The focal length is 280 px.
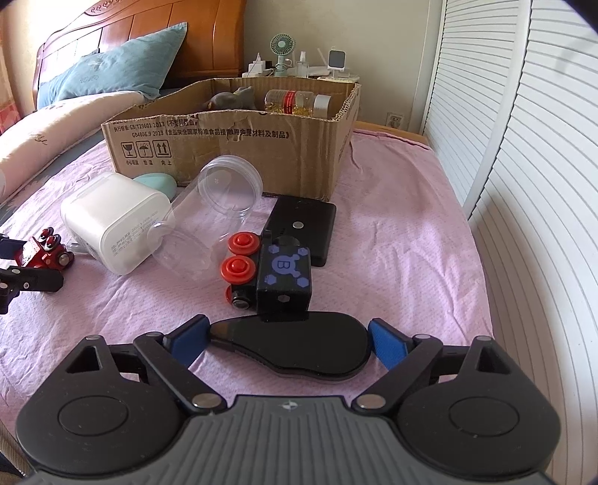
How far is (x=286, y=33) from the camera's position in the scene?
0.965 metres

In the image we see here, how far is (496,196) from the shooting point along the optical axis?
42.9cm

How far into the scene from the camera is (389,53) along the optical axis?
3.102ft

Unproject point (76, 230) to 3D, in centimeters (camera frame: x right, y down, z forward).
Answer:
(-15.2, -1.8, 15.7)

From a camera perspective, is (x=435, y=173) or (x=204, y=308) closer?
(x=204, y=308)

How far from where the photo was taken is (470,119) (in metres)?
0.605

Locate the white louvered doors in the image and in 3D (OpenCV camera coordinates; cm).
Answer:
(523, 187), at (39.6, -11.7, 33.5)

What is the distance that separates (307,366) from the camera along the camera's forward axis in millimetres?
121

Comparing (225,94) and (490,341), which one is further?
(225,94)

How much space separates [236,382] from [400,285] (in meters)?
0.122

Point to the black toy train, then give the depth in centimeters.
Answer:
(280, 278), 14.9 centimeters

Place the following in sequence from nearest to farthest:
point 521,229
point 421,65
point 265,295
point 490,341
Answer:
point 490,341
point 265,295
point 521,229
point 421,65

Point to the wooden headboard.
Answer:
[209, 46]

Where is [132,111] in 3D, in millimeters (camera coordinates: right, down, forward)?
(-189, -175, 264)

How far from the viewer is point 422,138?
40.0cm

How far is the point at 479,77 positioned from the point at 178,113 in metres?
0.763

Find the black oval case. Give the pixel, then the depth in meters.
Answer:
(299, 349), 0.129 meters

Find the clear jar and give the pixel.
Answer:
(221, 209)

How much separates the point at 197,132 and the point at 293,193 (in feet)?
0.329

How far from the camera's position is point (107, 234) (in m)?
0.142

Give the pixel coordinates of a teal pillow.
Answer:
(112,73)

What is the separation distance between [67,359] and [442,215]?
28.3cm

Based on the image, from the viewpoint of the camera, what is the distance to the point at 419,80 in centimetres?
97.9
